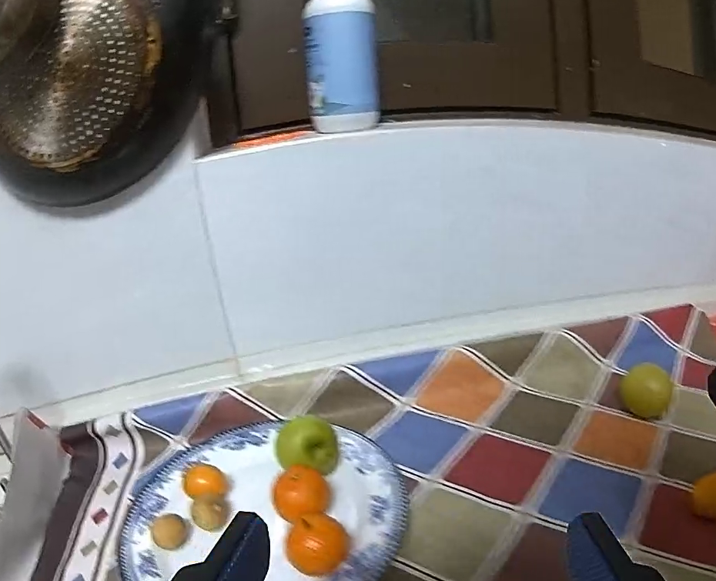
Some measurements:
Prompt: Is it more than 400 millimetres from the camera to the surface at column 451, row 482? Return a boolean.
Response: False

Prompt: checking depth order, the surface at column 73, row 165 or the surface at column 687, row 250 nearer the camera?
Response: The surface at column 73, row 165 is nearer.

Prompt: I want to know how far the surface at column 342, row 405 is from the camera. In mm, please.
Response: 419 millimetres from the camera.

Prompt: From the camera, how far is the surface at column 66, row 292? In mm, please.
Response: 384 millimetres, roughly.

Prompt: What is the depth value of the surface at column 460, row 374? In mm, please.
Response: Close to 429 millimetres.

